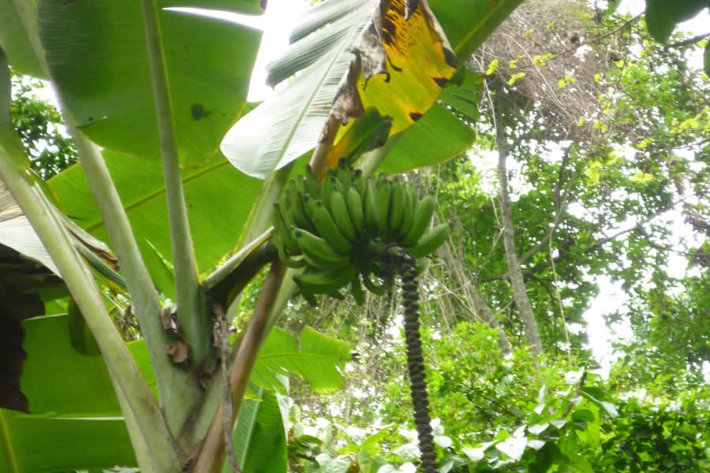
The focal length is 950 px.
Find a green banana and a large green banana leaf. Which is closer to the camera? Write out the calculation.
Green banana: pixel (325, 280), depth ≈ 188.2 cm
Large green banana leaf: pixel (150, 214), depth ≈ 263.6 cm
Depths: 188.2 < 263.6
Answer: green banana
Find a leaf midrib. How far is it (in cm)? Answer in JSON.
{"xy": [158, 195], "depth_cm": 262.7}
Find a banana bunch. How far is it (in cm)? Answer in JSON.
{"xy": [350, 229], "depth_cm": 183.4}
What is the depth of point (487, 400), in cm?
304.3
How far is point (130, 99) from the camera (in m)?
2.231
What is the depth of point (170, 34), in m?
2.204
